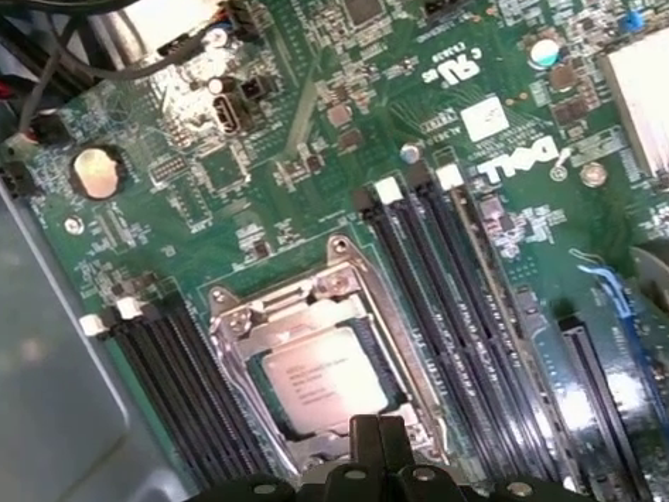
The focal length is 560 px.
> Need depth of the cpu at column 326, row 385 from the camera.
0.223 m
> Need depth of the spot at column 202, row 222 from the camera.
0.225 m
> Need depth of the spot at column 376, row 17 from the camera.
0.193 m
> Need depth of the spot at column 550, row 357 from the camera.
0.209 m
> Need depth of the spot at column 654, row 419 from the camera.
0.208 m
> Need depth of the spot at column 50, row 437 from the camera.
0.209 m
